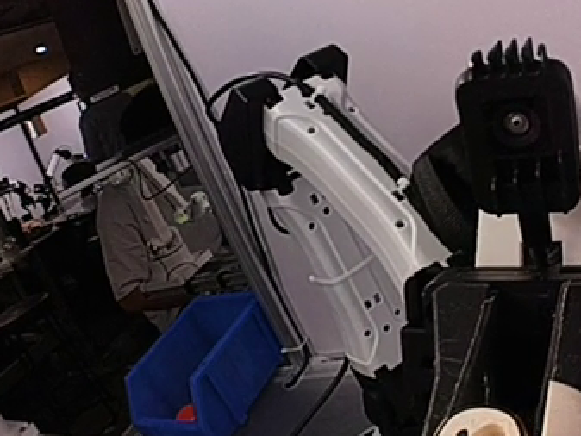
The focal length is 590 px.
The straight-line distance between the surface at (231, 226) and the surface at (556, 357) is 70.0 centimetres.
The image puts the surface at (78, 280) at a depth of 347.9 centimetres.
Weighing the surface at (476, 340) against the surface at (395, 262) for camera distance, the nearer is the surface at (476, 340).
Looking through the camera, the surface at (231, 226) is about 82.7 centimetres away.
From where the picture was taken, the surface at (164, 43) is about 75.4 centimetres away.
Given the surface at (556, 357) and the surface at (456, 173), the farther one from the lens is the surface at (456, 173).
